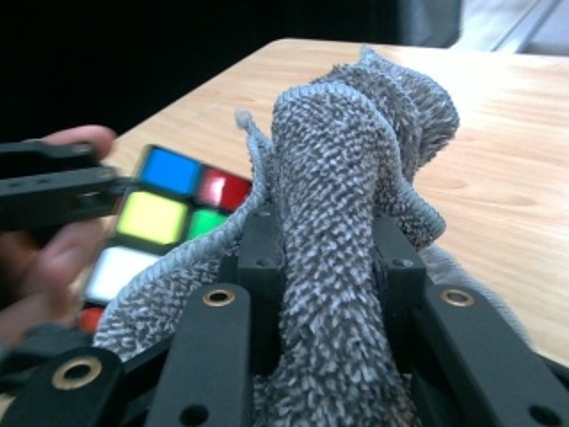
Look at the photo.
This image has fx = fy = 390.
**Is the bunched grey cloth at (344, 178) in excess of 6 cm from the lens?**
Yes

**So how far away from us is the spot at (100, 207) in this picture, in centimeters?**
Looking through the camera, the spot at (100, 207) is about 15.9 cm away.

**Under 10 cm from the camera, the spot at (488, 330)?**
Yes

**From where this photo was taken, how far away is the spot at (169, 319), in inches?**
Seen from the camera, the spot at (169, 319) lies at a depth of 3.2 in.

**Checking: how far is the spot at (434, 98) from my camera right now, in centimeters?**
The camera is separated from the spot at (434, 98) by 11.9 cm.

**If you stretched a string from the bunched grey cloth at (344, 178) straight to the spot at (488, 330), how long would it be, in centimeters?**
Taking depth into account, the bunched grey cloth at (344, 178) and the spot at (488, 330) are 3.9 cm apart.

